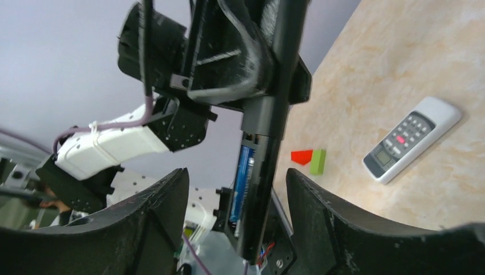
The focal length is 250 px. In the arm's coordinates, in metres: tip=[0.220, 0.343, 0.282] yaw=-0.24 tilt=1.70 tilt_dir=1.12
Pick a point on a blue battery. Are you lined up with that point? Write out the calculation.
Blue battery: at (244, 182)
Spot straight below the gripper: below the image
Gap right in the image ≈ 0.012 m
Gap up in the image ≈ -0.020 m (as if seen from straight overhead; perspective puts the point's pixel above the landing spot)
Image right, in the arm's axes = (cos(yaw), sin(yaw)) = (cos(-0.24), sin(-0.24)) = (0.971, -0.238)
Image up, in the arm's axes = (-sin(yaw), cos(yaw)) = (0.238, 0.971)
Move = gap right × image right + gap up × image up = 0.012 × (0.971, -0.238) + (-0.020) × (0.238, 0.971) = (0.007, -0.022) m
New position = tip + move = (0.220, 0.343) + (0.007, -0.022) = (0.227, 0.321) m
Length of the move = √(0.007² + (-0.022)²) = 0.023 m
Lined up (within 0.02 m)? 0.023 ≥ 0.02, so no
